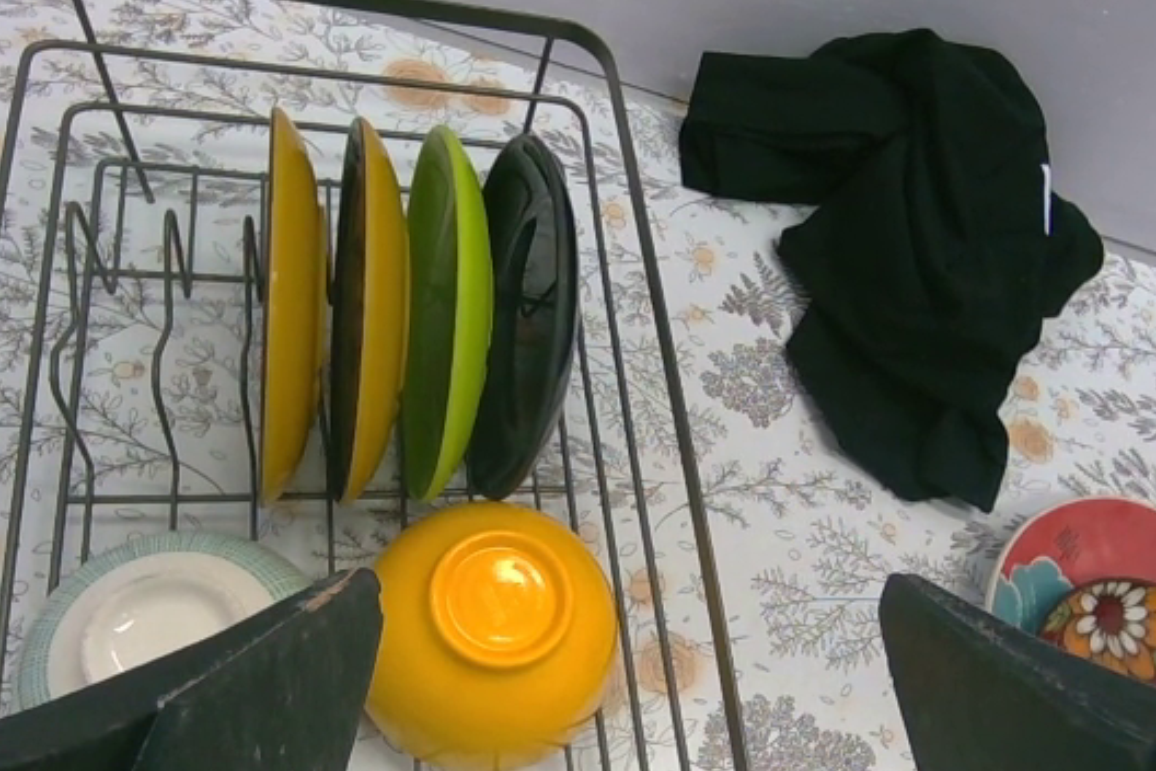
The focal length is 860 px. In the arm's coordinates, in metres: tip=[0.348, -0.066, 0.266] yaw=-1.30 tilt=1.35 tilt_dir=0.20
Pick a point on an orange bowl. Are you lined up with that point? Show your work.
Orange bowl: at (495, 647)
Spot straight below the gripper: (465, 767)
Error right in the image ≈ 0.001 m
Error up in the image ≈ 0.035 m
Image right, in the arm's axes = (cos(yaw), sin(yaw)) = (cos(-1.30), sin(-1.30)) = (0.267, -0.964)
Image up, in the arm's axes = (-sin(yaw), cos(yaw)) = (0.964, 0.267)
Move = error right · image right + error up · image up = 0.001 · (0.267, -0.964) + 0.035 · (0.964, 0.267) = (0.034, 0.008) m
Goal = tip + move = (0.348, -0.066) + (0.034, 0.008) = (0.382, -0.058) m
Distance to move = √(0.034² + 0.008²) = 0.035 m
Lined up (within 0.02 m)? 0.035 ≥ 0.02, so no
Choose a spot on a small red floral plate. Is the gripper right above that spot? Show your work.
Small red floral plate: at (1095, 537)
Spot straight below the gripper: (465, 767)
Error right in the image ≈ 0.342 m
Error up in the image ≈ 0.143 m
Image right, in the arm's axes = (cos(yaw), sin(yaw)) = (cos(-1.30), sin(-1.30)) = (0.267, -0.964)
Image up, in the arm's axes = (-sin(yaw), cos(yaw)) = (0.964, 0.267)
Move = error right · image right + error up · image up = 0.342 · (0.267, -0.964) + 0.143 · (0.964, 0.267) = (0.229, -0.292) m
Goal = tip + move = (0.348, -0.066) + (0.229, -0.292) = (0.577, -0.358) m
Distance to move = √(0.229² + (-0.292)²) = 0.371 m
Lined up (within 0.02 m)? 0.371 ≥ 0.02, so no
